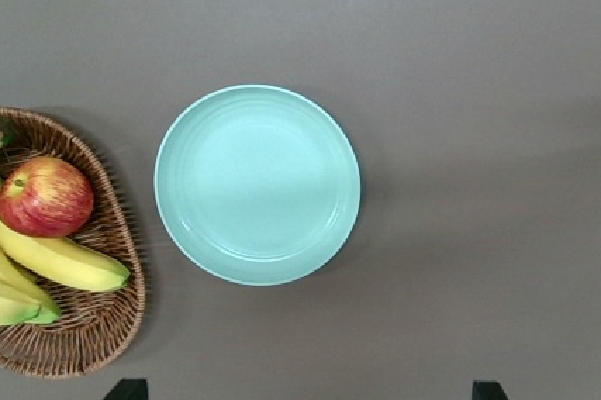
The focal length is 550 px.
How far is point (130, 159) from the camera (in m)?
0.543
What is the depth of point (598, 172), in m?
0.546
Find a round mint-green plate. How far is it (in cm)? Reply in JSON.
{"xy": [255, 169], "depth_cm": 54.2}
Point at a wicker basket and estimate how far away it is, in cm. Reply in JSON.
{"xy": [96, 327], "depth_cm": 57.0}
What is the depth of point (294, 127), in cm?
53.3
